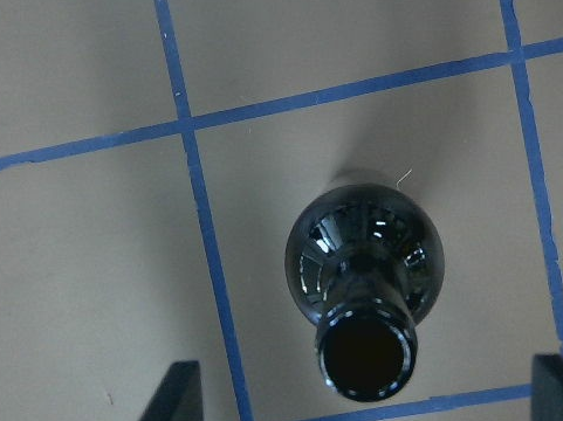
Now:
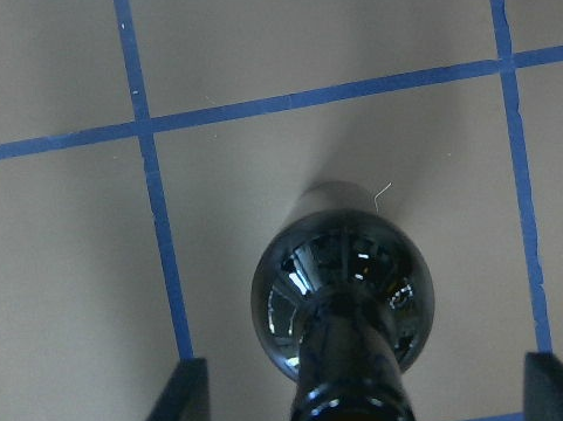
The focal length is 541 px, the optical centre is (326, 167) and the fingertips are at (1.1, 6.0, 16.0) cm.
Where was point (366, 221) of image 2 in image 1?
[384, 194]
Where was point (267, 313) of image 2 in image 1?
[299, 276]
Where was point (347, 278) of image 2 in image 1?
[366, 238]
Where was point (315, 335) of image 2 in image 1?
[339, 287]
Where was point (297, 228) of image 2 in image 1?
[322, 202]
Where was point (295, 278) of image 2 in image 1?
[321, 243]
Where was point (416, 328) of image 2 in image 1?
[427, 285]
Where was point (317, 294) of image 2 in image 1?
[339, 251]
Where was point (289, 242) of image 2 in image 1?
[315, 213]
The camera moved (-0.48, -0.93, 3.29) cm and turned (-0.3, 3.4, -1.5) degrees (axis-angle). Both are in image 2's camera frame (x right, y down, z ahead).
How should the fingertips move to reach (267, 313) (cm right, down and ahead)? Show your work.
Match in image 1: (299, 276)
Lens distortion: small
Without the rotation = (299, 276) rotated by (0.3, -3.4, 1.5) degrees = (264, 272)
Parallax in y = 272 - 313 = -41 px
Pixels from centre = 272 - 167 = 105 px
Depth = (focal length * move down - pixels from centre * move ahead) / parallax = (541 * (-0.93) - 105 * 3.29) / (-41) = (-503.13 - 345.45) / (-41) = -848.58 / (-41) = 20.7 cm
Right of the camera = (x - centre x) * depth / focal length = (267 - 326) * 20.7 / 541 = -2.3 cm
Down from the camera = (y - centre y) * depth / focal length = (313 - 167) * 20.7 / 541 = 5.6 cm
From the fingertips = (right, down, depth) - fingertips = (-2.3, 5.6, 20.7) - (1.1, 6.0, 16.0) = (-3.4, -0.4, 4.7) cm
If I closed now, would that point be between the fingertips? no
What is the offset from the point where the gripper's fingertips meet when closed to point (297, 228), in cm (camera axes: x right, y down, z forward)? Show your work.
Match in image 1: (322, 202)
Lens distortion: small
Without the rotation = (322, 202) rotated by (0.3, -3.4, 1.5) degrees = (289, 199)
Parallax in y = 199 - 228 = -29 px
Pixels from centre = 199 - 167 = 32 px
Depth = (focal length * move down - pixels from centre * move ahead) / parallax = (541 * (-0.93) - 32 * 3.29) / (-29) = (-503.13 - 105.28) / (-29) = -608.41 / (-29) = 21.0 cm
Right of the camera = (x - centre x) * depth / focal length = (297 - 326) * 21.0 / 541 = -1.1 cm
Down from the camera = (y - centre y) * depth / focal length = (228 - 167) * 21.0 / 541 = 2.4 cm
From the fingertips = (right, down, depth) - fingertips = (-1.1, 2.4, 21.0) - (1.1, 6.0, 16.0) = (-2.2, -3.6, 5.0) cm
If I closed now, would that point be between the fingertips? no
